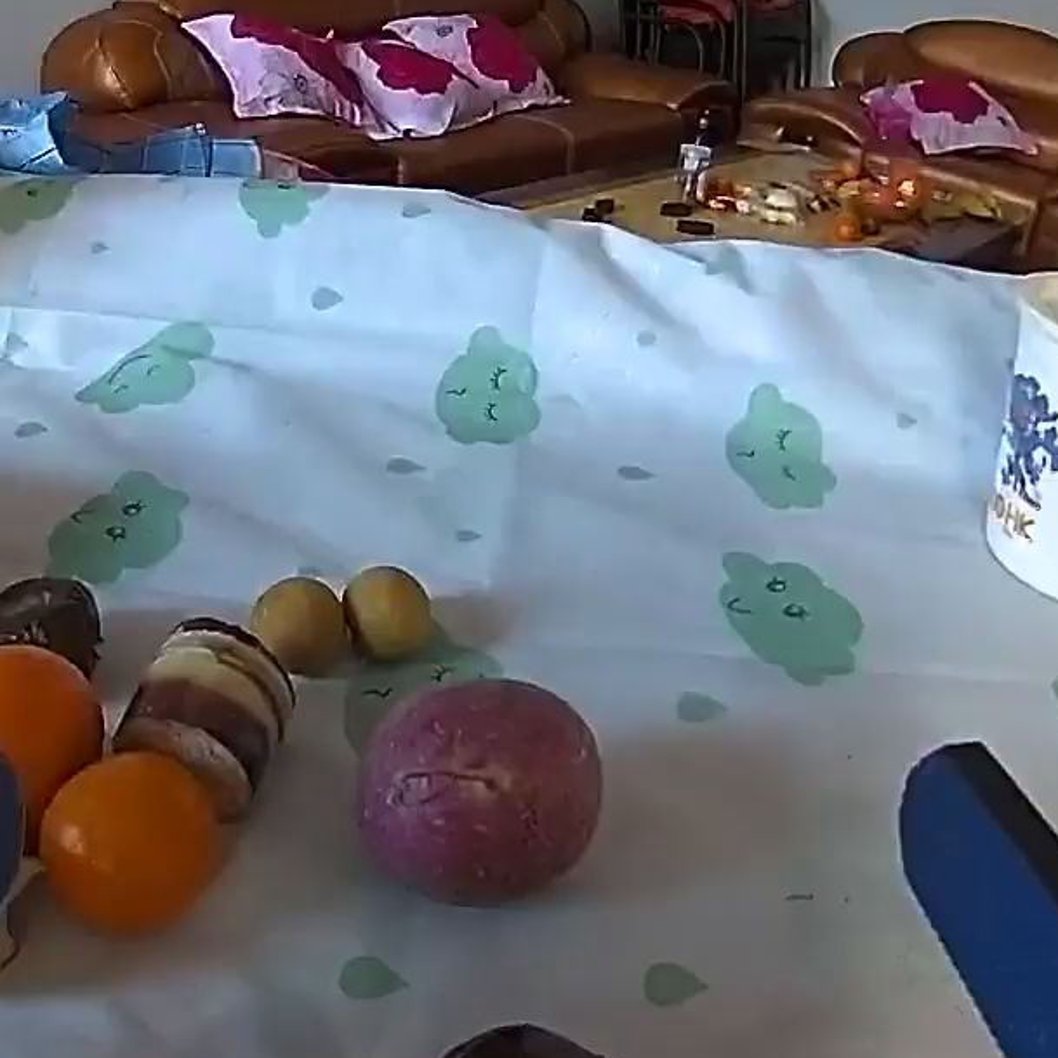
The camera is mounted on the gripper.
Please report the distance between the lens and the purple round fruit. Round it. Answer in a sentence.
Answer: In camera coordinates, the purple round fruit has a depth of 0.20 m.
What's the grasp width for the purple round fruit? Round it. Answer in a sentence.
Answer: The purple round fruit has a width of 0.05 m.
